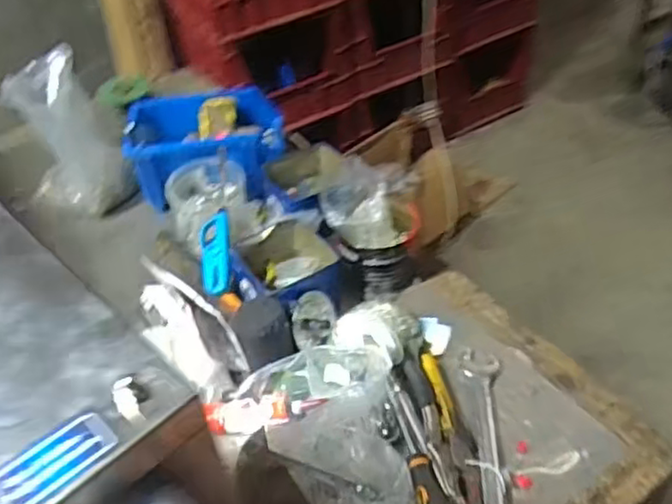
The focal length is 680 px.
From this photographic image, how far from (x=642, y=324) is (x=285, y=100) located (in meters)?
1.24

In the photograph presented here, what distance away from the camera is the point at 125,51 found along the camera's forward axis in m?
2.07

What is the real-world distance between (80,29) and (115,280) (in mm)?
1468

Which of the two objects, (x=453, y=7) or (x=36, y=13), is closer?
(x=36, y=13)

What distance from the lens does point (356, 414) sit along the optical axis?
733 mm

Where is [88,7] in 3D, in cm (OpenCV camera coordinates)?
(-80.6, -79.8, 218.0)

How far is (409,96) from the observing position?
2198mm

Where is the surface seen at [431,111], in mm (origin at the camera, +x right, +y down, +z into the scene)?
(319, -469, 2268)

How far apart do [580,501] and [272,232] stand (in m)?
0.51

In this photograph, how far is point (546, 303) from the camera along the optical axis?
2.15m

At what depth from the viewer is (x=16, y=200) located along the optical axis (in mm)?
1248

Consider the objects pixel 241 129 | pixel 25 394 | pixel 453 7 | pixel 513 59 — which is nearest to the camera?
pixel 25 394

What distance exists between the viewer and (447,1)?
2329 mm

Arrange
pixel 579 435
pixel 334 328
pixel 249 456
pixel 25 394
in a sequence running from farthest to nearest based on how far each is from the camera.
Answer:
1. pixel 334 328
2. pixel 579 435
3. pixel 249 456
4. pixel 25 394

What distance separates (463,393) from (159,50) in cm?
166.3

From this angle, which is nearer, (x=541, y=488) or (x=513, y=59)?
(x=541, y=488)

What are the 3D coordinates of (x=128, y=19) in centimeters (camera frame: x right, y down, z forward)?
(-62.8, -70.3, 202.3)

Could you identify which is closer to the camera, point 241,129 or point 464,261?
point 241,129

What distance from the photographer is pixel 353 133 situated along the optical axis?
226.2 centimetres

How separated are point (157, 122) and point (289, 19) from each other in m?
0.87

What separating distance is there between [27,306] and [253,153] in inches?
30.51

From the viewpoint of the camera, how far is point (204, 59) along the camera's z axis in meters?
1.95

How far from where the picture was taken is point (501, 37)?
8.330 feet
